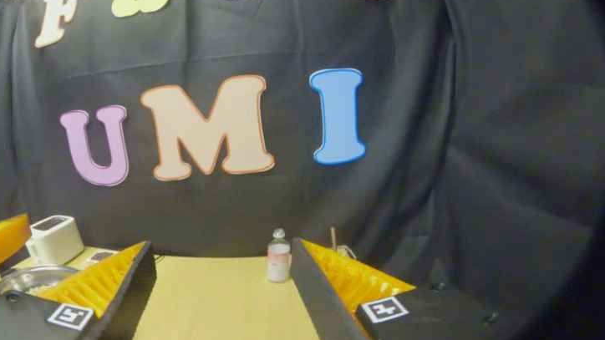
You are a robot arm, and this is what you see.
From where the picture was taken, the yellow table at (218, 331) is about 496 mm away.
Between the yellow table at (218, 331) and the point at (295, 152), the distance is 585 mm.
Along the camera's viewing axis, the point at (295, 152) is 791 mm out.
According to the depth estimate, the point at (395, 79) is 779 mm from the camera.
